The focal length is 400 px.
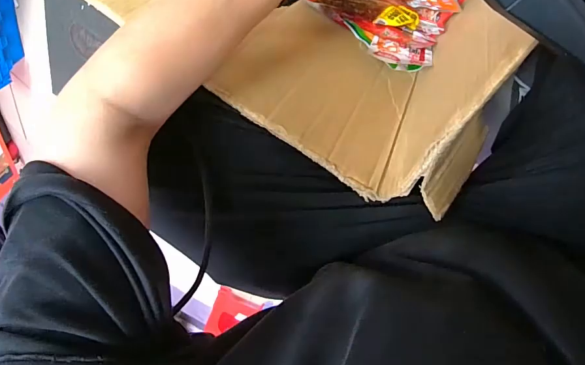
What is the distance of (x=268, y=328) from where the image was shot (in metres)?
0.259

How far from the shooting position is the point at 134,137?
9.70 inches

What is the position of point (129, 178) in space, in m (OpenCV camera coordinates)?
(-0.101, 0.002, 0.235)

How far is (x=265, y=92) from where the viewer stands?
0.388 metres

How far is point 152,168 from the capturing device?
1.399ft

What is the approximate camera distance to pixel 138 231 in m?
0.218

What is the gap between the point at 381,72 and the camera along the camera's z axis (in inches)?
19.63

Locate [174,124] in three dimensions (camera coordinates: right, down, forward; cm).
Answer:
(-12.8, -5.6, 41.5)

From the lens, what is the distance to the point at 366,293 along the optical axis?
256mm

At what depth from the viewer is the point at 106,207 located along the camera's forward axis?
0.202 meters

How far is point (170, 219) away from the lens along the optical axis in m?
0.421
